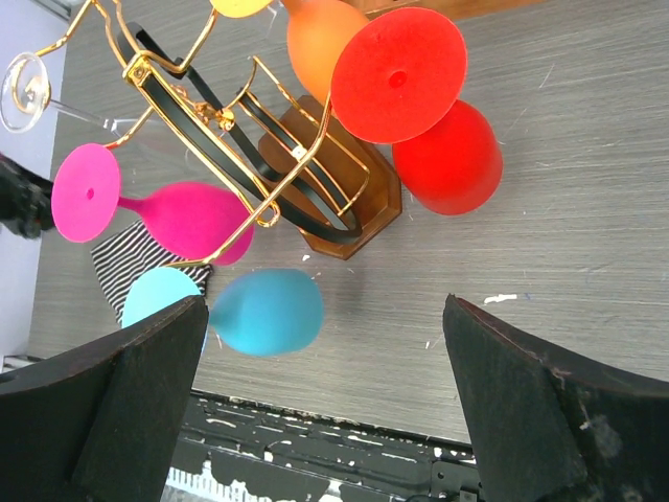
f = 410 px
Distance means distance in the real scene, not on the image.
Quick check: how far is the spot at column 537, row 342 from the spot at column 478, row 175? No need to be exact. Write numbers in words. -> Nine inches.
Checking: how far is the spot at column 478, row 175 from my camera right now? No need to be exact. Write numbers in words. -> Twelve inches.
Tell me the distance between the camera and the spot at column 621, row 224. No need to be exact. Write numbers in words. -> Fifteen inches.
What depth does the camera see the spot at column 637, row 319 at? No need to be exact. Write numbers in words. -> Fifteen inches.
